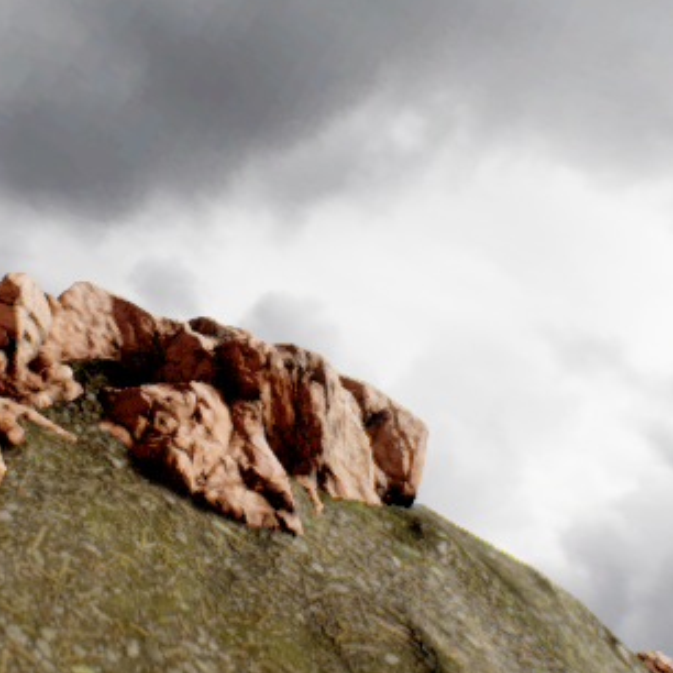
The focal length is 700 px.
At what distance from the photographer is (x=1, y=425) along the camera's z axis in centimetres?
3863

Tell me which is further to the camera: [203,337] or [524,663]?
[203,337]

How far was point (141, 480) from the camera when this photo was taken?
4262cm

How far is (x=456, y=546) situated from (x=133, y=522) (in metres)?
31.5

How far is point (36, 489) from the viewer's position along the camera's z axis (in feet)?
116

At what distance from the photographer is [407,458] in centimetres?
6882

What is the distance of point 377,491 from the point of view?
64639 millimetres

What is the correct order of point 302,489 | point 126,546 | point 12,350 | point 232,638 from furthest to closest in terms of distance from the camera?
point 302,489 → point 12,350 → point 126,546 → point 232,638

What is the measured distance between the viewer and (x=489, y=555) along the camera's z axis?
68.0m

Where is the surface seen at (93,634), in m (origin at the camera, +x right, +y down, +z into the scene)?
(-9.97, 12.10, 28.27)

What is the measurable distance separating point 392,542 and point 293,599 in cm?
1768

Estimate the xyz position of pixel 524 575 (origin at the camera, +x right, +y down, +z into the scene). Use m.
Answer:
(16.38, 21.48, 67.93)

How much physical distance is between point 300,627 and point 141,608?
8.89 metres

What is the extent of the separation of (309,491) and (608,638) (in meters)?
34.9

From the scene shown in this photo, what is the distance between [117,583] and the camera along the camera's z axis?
1270 inches

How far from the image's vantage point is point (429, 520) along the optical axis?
64284mm

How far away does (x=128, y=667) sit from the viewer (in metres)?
27.7

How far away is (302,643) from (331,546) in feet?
43.3

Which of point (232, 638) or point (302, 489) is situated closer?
point (232, 638)

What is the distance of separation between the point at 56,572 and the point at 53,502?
5556mm

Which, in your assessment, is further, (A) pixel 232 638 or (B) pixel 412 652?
(B) pixel 412 652

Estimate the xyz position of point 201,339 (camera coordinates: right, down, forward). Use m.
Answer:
(-11.33, 0.34, 56.86)

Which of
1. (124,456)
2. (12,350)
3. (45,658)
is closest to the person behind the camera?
(45,658)
